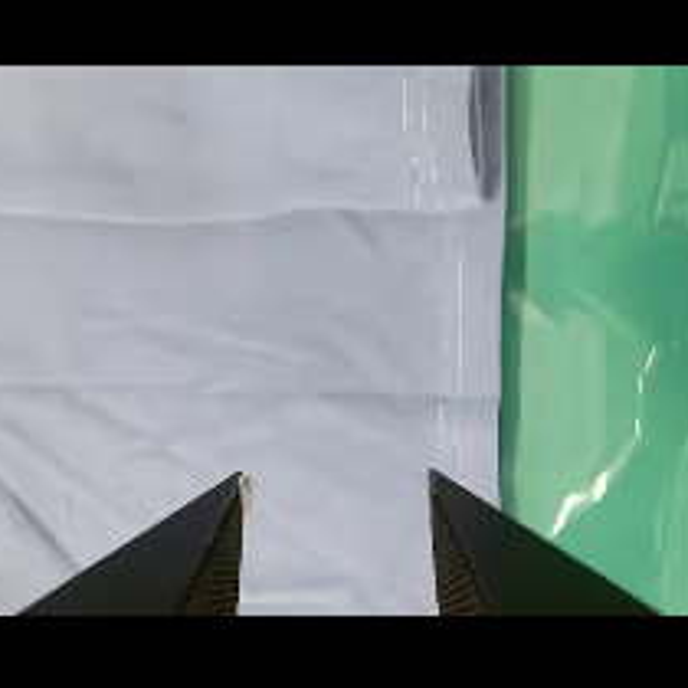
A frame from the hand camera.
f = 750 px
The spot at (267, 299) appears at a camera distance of 12 inches.
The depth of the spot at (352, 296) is 12 inches.
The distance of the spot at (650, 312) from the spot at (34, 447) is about 12 inches.
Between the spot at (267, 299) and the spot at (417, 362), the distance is 3 inches.
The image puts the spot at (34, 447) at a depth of 15 inches.
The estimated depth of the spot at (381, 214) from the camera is 11 inches.
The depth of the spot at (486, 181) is 11 inches.
